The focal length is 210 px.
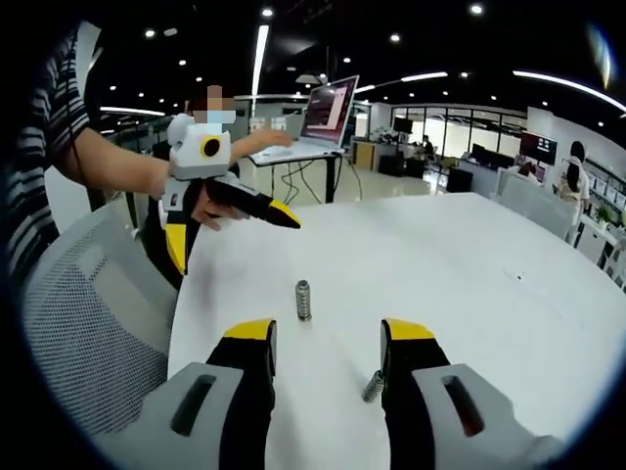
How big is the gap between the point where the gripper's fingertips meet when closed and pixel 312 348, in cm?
9.8

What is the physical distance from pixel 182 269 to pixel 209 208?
0.165 m

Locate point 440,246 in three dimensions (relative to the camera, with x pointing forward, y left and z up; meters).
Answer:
(0.397, -0.260, -0.031)

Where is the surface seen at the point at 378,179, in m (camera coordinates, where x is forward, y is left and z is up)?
(4.127, -1.194, 1.088)

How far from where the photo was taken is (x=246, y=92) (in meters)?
4.339

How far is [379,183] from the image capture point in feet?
12.840

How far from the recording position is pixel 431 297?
0.264 meters

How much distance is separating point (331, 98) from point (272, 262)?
59.4 cm

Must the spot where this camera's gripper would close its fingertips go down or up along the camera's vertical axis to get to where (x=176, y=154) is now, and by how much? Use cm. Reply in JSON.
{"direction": "up", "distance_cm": 15.2}

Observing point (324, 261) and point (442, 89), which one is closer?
point (324, 261)

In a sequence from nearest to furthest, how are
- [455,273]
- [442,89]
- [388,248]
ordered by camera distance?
[455,273]
[388,248]
[442,89]

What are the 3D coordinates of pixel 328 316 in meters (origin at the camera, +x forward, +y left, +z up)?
(0.241, -0.009, -0.105)

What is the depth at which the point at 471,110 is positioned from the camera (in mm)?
3583

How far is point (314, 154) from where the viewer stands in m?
0.551

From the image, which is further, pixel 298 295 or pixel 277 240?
pixel 277 240

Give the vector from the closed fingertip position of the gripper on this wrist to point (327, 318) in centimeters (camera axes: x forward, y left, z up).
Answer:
(11.3, -0.4, -4.5)

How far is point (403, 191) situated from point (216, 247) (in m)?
3.685

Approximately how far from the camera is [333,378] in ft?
0.542

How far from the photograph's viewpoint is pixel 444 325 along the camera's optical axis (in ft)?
0.702

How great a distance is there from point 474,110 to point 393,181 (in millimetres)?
3231

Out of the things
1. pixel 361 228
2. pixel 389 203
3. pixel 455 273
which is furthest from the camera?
pixel 389 203

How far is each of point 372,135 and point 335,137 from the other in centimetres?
499.9

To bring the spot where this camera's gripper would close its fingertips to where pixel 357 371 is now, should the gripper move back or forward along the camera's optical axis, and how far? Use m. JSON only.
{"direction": "forward", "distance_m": 0.047}

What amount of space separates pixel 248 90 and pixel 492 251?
5.889 meters

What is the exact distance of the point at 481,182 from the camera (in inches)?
129.04

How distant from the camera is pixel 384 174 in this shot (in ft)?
15.138

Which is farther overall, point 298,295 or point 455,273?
point 455,273
